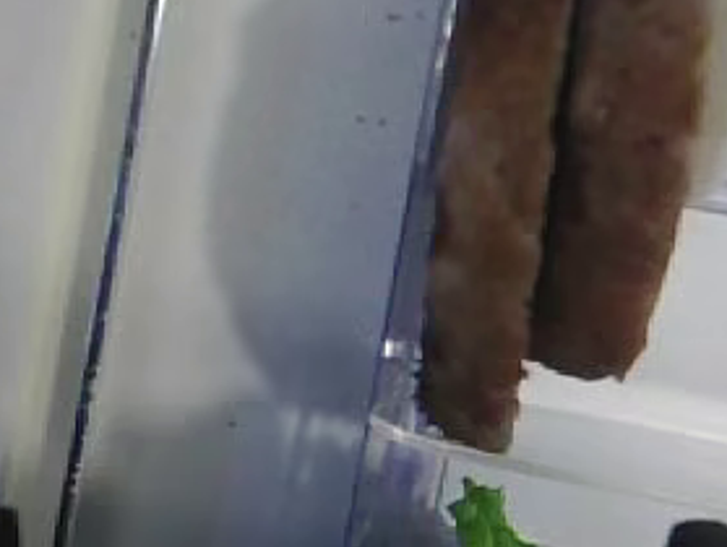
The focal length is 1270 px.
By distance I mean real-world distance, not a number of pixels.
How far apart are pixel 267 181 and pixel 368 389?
0.045 metres

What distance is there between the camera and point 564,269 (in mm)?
155

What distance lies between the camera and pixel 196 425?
0.824ft

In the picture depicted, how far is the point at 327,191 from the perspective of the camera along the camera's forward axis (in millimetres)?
247

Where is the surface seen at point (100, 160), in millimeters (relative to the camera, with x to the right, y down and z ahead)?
(-52, -22, 251)

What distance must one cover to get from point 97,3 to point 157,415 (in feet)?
0.267

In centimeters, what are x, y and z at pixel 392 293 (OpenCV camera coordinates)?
(0.6, 0.4, 24.5)

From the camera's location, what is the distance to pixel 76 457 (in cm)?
25.4

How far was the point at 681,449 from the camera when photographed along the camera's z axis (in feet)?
0.787

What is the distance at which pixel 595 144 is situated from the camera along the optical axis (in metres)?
0.146

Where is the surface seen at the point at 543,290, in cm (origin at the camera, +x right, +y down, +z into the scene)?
(2.2, 0.2, 15.9)

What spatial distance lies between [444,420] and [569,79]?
1.95 inches

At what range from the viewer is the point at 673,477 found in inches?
9.46

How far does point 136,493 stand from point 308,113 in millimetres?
83

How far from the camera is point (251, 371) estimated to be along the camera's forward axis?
25.0 centimetres

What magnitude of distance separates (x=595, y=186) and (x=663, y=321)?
99 millimetres

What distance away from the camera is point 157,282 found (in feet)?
0.824
